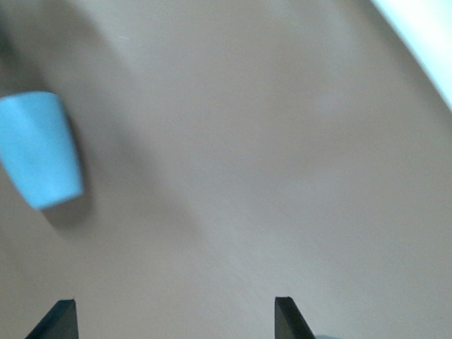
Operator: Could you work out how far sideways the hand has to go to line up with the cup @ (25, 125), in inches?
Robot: left by 5.2 in
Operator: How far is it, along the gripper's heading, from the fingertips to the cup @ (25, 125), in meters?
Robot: 0.128 m
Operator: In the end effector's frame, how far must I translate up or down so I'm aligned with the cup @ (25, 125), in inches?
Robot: up by 3.6 in
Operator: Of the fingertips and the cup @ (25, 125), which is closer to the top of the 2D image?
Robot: the cup @ (25, 125)
